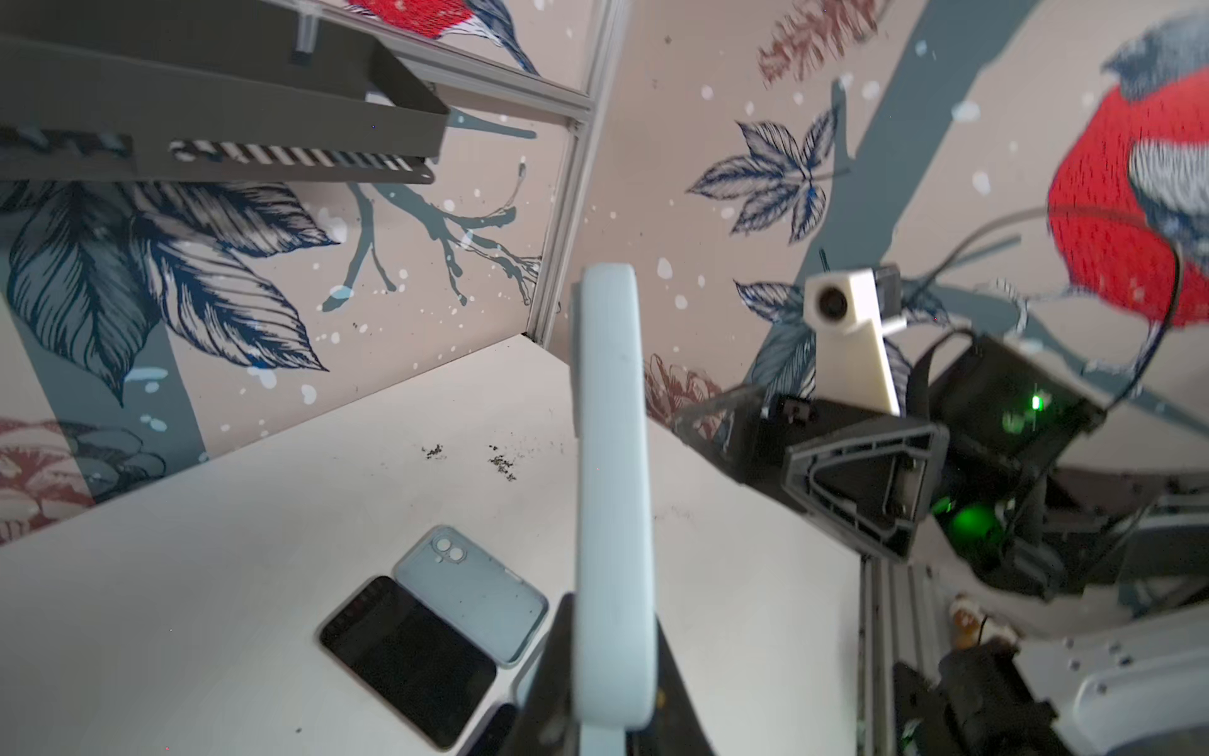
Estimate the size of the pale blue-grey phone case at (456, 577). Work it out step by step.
True span ≈ 15.3 cm
Edge pixels: (415, 545), (531, 637)
Apparent span = sqrt((531 - 415)^2 + (637 - 545)^2) = 148 px
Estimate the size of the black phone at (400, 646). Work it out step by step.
True span ≈ 14.5 cm
Edge pixels: (349, 601), (473, 711)
Apparent span = sqrt((473 - 349)^2 + (711 - 601)^2) = 166 px
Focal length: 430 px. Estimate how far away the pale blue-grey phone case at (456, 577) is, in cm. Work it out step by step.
Distance = focal length * true span / apparent span = 430 * 15.3 / 148 = 44.5 cm
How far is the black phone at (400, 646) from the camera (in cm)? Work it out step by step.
Distance = focal length * true span / apparent span = 430 * 14.5 / 166 = 37.6 cm
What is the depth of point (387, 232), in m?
0.554
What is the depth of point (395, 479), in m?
0.518
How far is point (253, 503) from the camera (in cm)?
44.3
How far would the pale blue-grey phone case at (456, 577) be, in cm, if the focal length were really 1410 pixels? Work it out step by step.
Distance = focal length * true span / apparent span = 1410 * 15.3 / 148 = 145.8 cm
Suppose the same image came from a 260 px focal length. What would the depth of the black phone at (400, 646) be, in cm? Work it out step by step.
Distance = focal length * true span / apparent span = 260 * 14.5 / 166 = 22.7 cm
